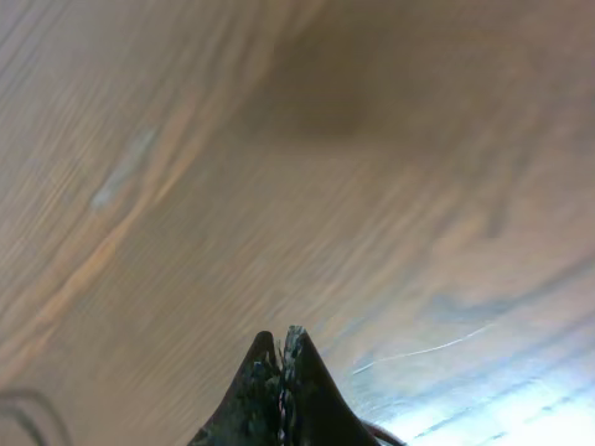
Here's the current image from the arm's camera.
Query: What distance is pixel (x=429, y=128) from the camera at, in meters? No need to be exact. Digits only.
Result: 0.25
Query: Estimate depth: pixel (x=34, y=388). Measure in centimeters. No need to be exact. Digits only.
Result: 34
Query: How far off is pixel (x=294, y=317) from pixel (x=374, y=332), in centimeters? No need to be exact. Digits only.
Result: 5
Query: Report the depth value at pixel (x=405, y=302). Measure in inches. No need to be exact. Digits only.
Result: 10
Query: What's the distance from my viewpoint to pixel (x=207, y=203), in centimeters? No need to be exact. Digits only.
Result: 29
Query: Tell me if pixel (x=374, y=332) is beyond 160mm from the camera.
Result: Yes.
